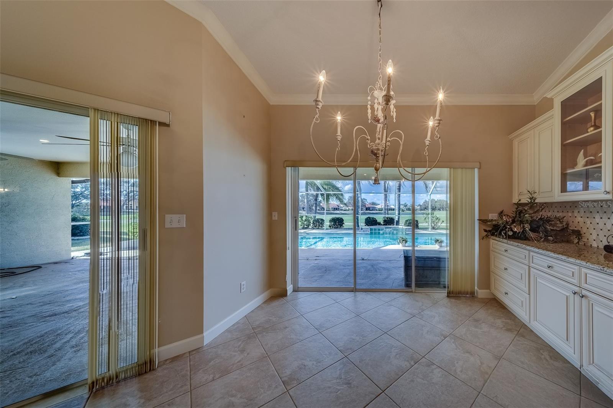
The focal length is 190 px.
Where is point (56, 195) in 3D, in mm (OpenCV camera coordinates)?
(-2584, -93, 1965)

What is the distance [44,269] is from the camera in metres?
2.83

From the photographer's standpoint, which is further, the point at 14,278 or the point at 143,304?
the point at 14,278

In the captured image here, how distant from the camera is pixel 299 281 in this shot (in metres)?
3.10

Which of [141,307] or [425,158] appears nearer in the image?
[141,307]

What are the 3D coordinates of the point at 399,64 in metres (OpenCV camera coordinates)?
(1.06, -1.60, 2.18)

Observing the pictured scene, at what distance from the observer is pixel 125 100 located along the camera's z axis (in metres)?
1.47

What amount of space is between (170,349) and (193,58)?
260 centimetres

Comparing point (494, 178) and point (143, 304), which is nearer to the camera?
point (143, 304)

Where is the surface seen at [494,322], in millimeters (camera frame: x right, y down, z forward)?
(2141, 1349, 2170)

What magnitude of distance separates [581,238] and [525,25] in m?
2.26

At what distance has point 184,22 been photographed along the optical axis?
5.55 ft

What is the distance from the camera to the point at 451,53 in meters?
2.02

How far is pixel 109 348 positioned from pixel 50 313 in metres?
1.53

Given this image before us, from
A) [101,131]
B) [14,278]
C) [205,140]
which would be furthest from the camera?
[14,278]

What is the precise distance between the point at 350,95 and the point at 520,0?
5.39 feet

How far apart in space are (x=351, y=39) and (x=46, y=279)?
4.95 meters

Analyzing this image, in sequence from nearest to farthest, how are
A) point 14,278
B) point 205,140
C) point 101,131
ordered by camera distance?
point 101,131 < point 205,140 < point 14,278

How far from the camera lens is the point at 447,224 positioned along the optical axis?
2879 mm

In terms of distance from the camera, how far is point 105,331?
1.39 metres

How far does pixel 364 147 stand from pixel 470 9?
155 cm

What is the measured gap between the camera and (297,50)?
2.03m

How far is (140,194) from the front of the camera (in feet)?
4.99
